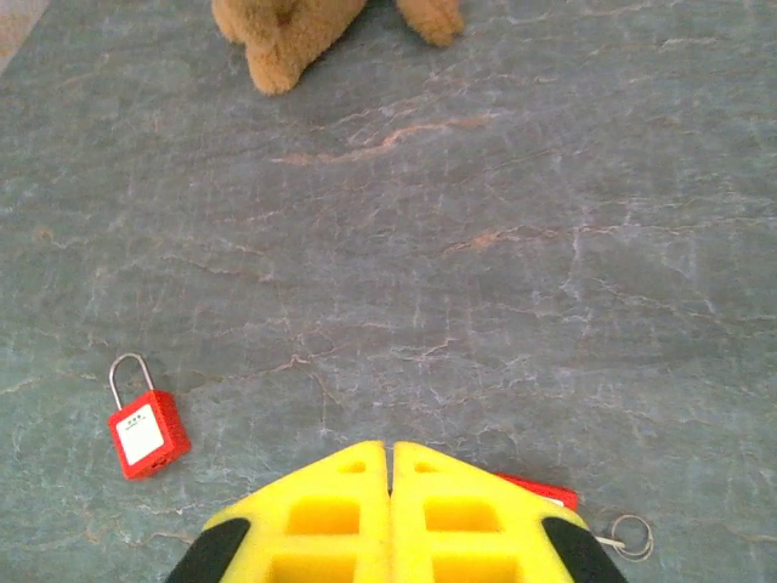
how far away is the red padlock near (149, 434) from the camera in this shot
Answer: 0.308 m
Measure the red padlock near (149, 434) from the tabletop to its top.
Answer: 0.021 m
